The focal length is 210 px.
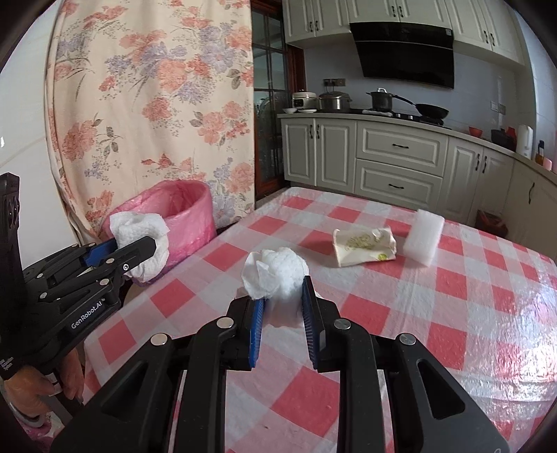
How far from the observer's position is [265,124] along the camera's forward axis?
2067mm

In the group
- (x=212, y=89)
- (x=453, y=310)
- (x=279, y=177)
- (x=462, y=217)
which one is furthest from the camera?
(x=279, y=177)

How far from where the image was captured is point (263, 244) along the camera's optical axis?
365 mm

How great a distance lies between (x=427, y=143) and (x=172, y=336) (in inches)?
67.95

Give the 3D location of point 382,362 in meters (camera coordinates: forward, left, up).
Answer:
(0.059, -0.036, -0.046)

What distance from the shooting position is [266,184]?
221.5cm

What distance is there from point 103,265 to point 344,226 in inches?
14.78

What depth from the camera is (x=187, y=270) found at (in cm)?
31.7

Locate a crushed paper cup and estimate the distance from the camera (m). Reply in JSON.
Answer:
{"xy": [363, 246], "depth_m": 0.296}

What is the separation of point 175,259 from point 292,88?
2414 mm

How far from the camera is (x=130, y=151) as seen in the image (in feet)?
1.46

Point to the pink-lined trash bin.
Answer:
[181, 213]

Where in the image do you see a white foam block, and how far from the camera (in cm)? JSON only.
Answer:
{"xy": [423, 240], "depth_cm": 27.5}

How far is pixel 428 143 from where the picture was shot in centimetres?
119.2

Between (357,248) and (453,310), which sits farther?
(357,248)

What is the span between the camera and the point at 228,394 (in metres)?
0.16

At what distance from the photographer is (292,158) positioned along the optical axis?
203.8cm

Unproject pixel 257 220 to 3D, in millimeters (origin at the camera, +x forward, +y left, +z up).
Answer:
(438, 45, 20)

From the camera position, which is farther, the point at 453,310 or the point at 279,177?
the point at 279,177

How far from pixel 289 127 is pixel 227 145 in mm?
1399
